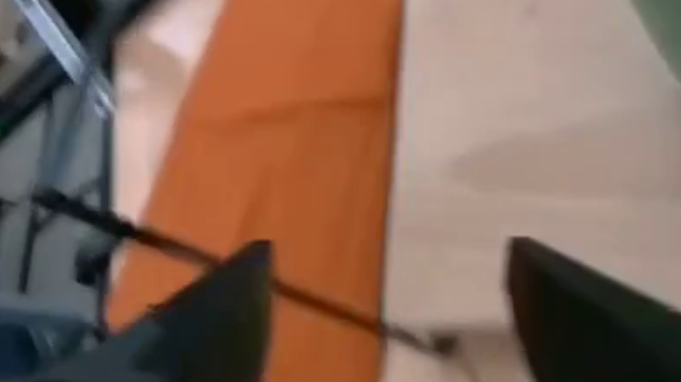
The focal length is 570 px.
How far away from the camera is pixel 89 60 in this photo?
0.55m

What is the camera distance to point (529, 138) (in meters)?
0.21

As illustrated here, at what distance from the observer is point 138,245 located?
40.3 cm

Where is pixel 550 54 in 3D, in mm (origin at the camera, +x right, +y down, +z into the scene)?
(83, -54, 220)

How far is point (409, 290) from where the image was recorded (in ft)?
0.71

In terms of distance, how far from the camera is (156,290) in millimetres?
367

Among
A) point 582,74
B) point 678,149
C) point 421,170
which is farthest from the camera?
point 421,170

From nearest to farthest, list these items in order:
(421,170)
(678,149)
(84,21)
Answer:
(678,149)
(421,170)
(84,21)

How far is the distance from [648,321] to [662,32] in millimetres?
111

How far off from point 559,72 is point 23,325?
1.07 meters

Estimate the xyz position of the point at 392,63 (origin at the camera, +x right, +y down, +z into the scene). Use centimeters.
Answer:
(2.9, -7.3, 32.1)

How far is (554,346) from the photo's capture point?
0.288 feet

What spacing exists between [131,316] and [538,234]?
0.28 meters

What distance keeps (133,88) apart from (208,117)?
15.1cm

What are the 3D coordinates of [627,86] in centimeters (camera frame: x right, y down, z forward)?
(10.0, -3.7, 19.6)

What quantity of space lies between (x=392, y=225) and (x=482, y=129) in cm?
5.3

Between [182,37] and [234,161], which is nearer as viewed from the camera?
[234,161]

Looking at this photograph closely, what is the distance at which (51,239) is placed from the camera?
7.943 feet

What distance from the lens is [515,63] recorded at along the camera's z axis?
0.23 metres

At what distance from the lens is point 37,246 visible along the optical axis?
97.71 inches

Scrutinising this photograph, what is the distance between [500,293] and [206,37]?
370mm

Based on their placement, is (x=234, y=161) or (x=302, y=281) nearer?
(x=302, y=281)

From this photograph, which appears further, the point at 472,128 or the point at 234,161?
the point at 234,161
